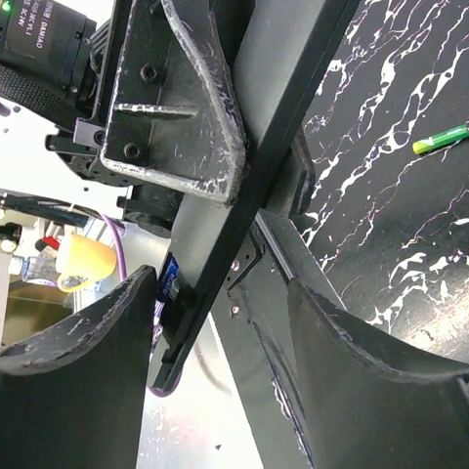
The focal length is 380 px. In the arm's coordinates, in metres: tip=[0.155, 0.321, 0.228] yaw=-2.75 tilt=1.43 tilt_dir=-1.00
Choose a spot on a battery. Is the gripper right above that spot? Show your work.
Battery: at (447, 137)
Where the gripper would land: (224, 288)
Gap right in the picture: about 0.040 m
Gap up in the picture: about 0.161 m
Picture right, in the arm's axes = (cos(yaw), sin(yaw)) = (cos(-2.75), sin(-2.75)) = (-0.924, -0.382)
Picture up, in the arm's axes = (-sin(yaw), cos(yaw)) = (0.382, -0.924)
Move = gap right * picture right + gap up * picture up = 0.040 * (-0.924, -0.382) + 0.161 * (0.382, -0.924) = (0.025, -0.164) m
Goal = tip + move = (0.155, 0.321) + (0.025, -0.164) = (0.180, 0.157) m
Distance to move = sqrt(0.025^2 + (-0.164)^2) = 0.166 m
Lined up (within 0.02 m)? 0.166 >= 0.02, so no
